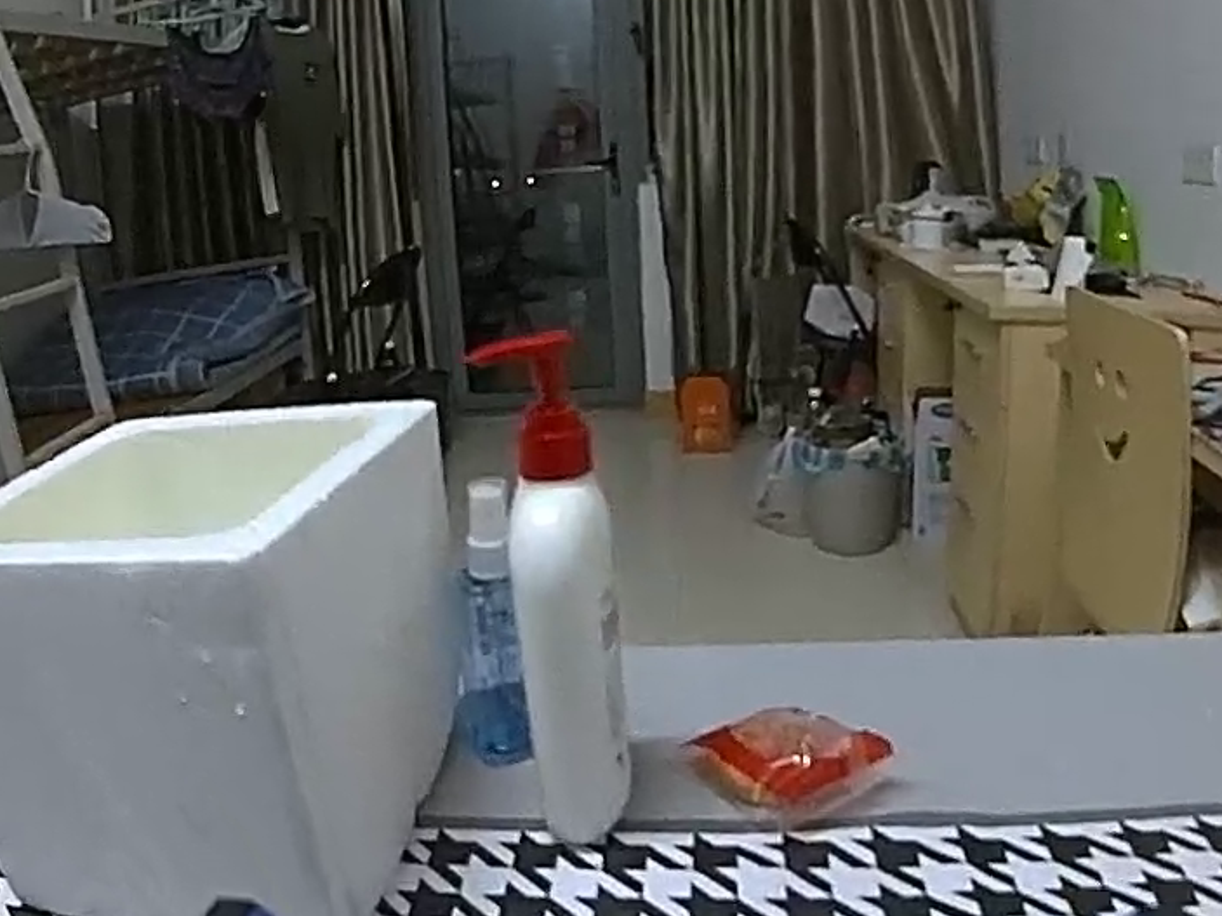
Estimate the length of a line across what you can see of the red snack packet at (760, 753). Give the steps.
Real span ≈ 7.5 cm
Endpoints: (701, 734), (865, 787)
Span in pixels = √((865 − 701)² + (787 − 734)²) = 172 px
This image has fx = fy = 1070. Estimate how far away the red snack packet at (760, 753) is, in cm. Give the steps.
Distance = focal length × real span ÷ span in pixels = 1070 × 7.5 ÷ 172 = 46.7 cm
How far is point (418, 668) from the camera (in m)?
0.433
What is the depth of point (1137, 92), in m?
2.197
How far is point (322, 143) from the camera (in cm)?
327.6
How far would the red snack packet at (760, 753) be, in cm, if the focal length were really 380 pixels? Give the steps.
Distance = focal length × real span ÷ span in pixels = 380 × 7.5 ÷ 172 = 16.6 cm
